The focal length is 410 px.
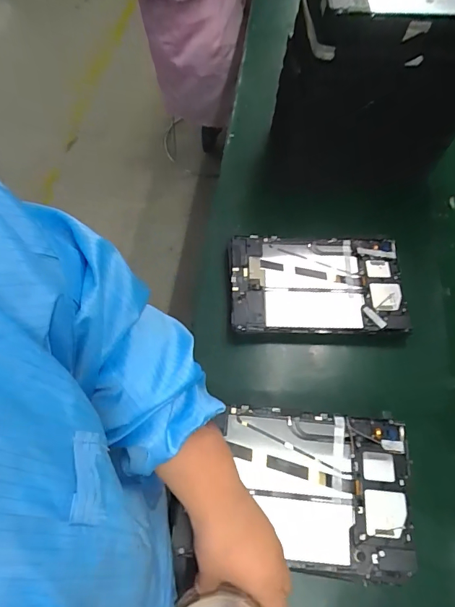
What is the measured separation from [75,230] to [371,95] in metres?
0.43

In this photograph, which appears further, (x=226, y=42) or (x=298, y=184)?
(x=226, y=42)

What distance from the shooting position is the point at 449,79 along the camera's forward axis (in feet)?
1.66

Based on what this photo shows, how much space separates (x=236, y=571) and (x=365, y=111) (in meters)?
0.54

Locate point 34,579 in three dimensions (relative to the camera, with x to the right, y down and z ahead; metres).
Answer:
(-0.075, 0.107, 0.160)

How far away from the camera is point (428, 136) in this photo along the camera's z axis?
590 millimetres

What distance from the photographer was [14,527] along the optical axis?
0.518 feet

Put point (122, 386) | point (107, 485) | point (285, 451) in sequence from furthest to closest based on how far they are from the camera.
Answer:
point (285, 451) → point (122, 386) → point (107, 485)

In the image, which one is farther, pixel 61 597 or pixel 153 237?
pixel 153 237

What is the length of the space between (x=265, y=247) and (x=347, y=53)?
250 millimetres

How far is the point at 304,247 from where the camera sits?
0.59m

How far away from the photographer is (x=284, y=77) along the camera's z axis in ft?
1.93

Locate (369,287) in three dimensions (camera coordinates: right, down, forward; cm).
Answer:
(19.4, -2.2, 56.1)

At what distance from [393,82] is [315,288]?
271mm

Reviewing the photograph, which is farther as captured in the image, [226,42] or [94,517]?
[226,42]

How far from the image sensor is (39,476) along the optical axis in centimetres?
17.3

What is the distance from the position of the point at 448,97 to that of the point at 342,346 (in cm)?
35.2

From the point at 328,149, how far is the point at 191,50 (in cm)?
59.3

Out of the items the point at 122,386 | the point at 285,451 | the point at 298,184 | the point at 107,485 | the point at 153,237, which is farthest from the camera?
the point at 153,237

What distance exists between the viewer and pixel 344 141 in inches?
23.59

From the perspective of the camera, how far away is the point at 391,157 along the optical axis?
0.62m

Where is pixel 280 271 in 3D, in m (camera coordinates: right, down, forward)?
(0.073, -0.044, 0.563)

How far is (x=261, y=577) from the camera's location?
0.32 metres
